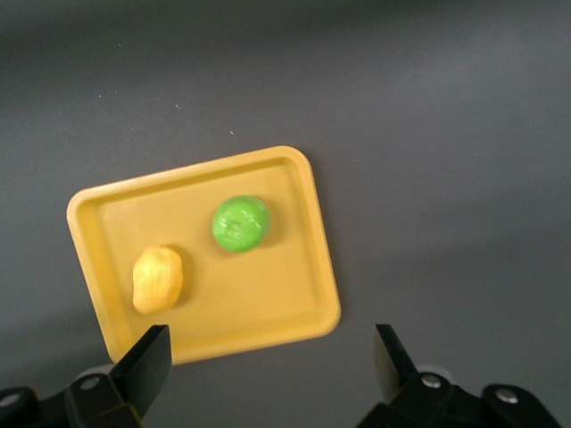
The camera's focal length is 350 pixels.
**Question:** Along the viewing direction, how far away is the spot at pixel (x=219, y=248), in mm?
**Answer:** Around 489 millimeters.

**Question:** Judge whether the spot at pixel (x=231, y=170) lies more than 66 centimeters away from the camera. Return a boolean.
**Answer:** false

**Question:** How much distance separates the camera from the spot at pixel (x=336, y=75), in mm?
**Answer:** Depth: 459 millimeters.

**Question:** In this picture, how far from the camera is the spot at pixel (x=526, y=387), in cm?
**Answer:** I'd estimate 52.4 centimeters.

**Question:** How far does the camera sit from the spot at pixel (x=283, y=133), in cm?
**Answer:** Roughly 46.9 centimeters.

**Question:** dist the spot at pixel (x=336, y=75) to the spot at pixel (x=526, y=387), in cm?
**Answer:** Estimated: 54.6 centimeters.

